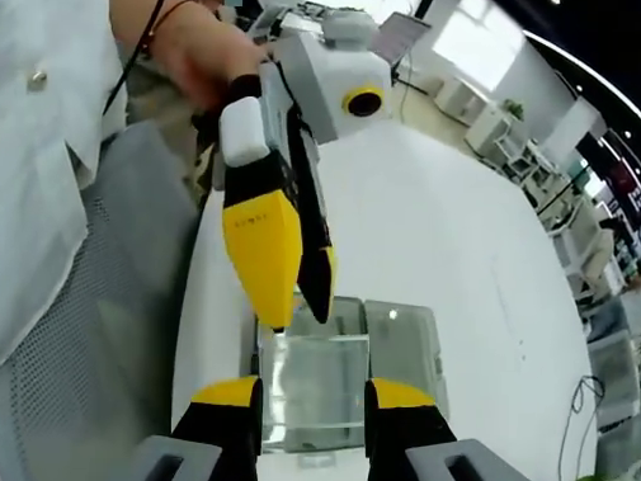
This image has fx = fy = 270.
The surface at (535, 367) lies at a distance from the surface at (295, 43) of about 657 millimetres.
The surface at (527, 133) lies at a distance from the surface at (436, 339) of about 3820 millimetres.
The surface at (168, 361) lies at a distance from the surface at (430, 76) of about 5260 millimetres.
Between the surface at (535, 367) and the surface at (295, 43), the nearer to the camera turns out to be the surface at (295, 43).
